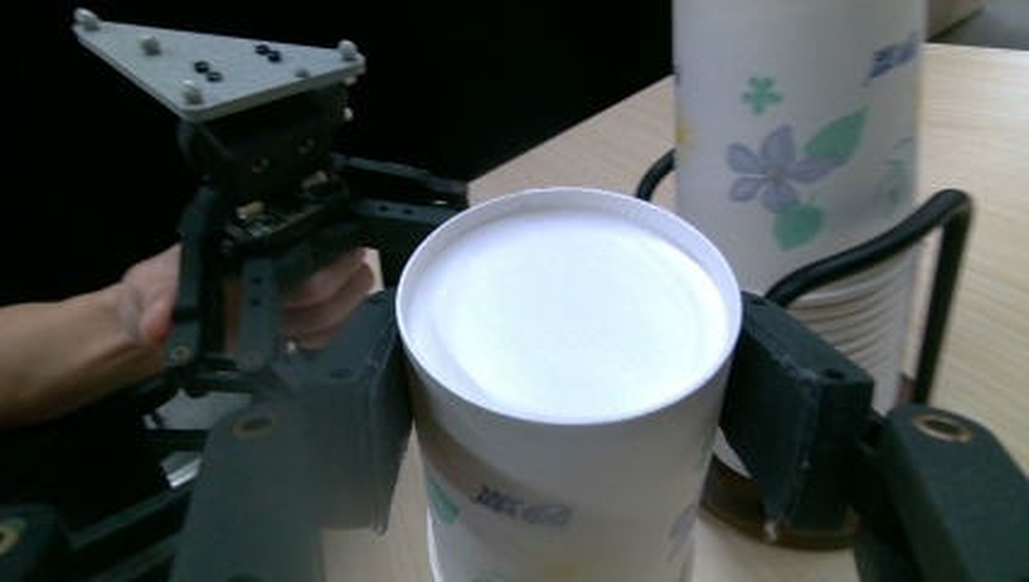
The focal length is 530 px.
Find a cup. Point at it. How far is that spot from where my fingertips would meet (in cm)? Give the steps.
Where the fingertips would meet: at (555, 321), depth ≈ 11.2 cm
Cup: at (571, 364), depth ≈ 7.7 cm
Forward = object depth - fingertip depth = 7.7 - 11.2 = -3.5 cm
Right of the fingertips ≈ 0.0 cm
Down from the fingertips ≈ 0.4 cm
Straight-line distance = sqrt(forward^2 + right^2 + down^2) = sqrt((-3.5)^2 + 0.0^2 + 0.4^2) = 3.5 cm
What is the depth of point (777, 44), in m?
0.116
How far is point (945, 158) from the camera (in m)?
0.331
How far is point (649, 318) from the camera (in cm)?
8.2
